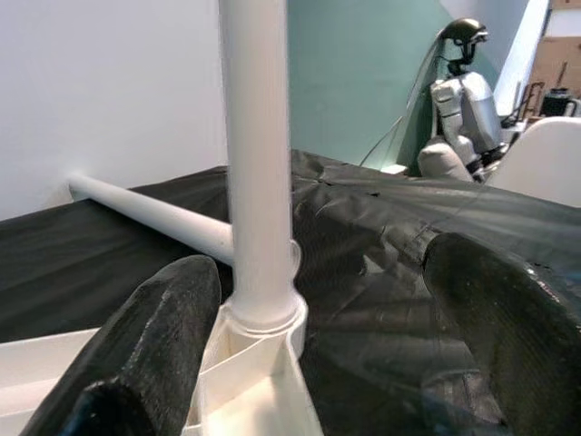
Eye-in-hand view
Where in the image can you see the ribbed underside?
I can't spot any ribbed underside.
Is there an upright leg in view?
yes
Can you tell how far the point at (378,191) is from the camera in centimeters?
Depth: 52.9 centimetres.
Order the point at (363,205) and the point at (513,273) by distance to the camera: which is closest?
The point at (513,273) sits closer.
